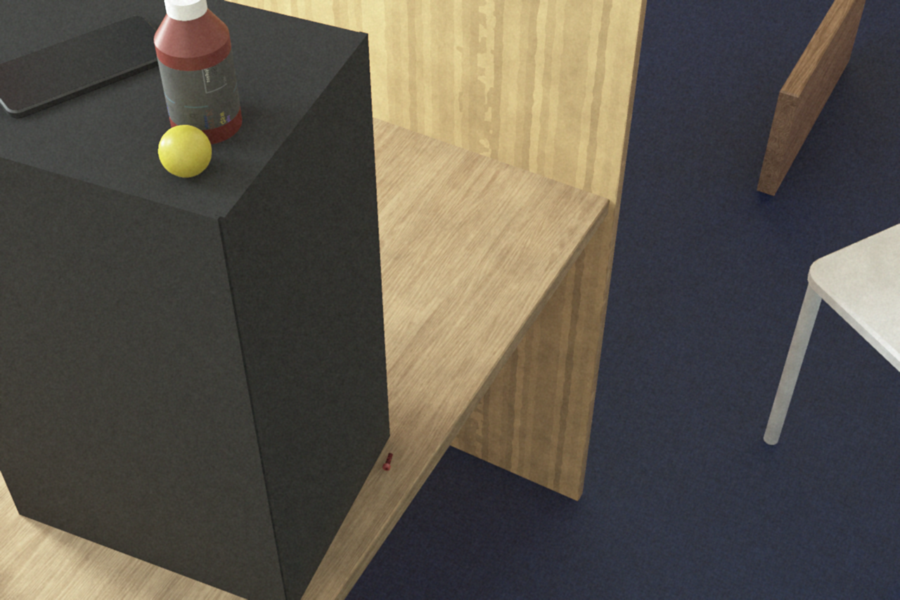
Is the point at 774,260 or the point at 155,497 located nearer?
the point at 155,497

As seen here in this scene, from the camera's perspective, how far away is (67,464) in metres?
1.31

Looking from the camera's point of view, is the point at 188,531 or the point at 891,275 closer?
the point at 188,531

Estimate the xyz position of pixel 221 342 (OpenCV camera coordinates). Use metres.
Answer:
(-0.191, 0.035, 1.053)

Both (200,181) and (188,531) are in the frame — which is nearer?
(200,181)

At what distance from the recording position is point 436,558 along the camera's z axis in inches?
89.49

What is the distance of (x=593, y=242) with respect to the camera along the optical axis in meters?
1.90

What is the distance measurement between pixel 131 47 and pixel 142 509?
1.636 ft

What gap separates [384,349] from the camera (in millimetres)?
1408

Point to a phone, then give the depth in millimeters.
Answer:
(76, 66), 1063 millimeters

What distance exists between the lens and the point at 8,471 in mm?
1379

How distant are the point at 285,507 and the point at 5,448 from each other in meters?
0.33

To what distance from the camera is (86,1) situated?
3.761 feet

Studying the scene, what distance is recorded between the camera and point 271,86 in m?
1.06

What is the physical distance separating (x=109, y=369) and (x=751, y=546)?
147.8cm

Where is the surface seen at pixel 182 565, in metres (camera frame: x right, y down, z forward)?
(-0.291, 0.289, 1.374)

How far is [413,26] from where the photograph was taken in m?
1.79

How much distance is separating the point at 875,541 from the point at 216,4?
167.7 centimetres

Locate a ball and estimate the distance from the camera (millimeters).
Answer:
[185, 151], 948 millimeters
